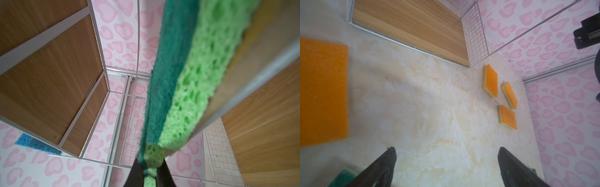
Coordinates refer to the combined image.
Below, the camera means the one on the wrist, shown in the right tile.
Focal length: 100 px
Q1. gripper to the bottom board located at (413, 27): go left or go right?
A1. left

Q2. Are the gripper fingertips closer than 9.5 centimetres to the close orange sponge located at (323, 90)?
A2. no

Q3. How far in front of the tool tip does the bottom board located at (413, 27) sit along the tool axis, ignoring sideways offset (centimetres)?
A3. 21.2 centimetres

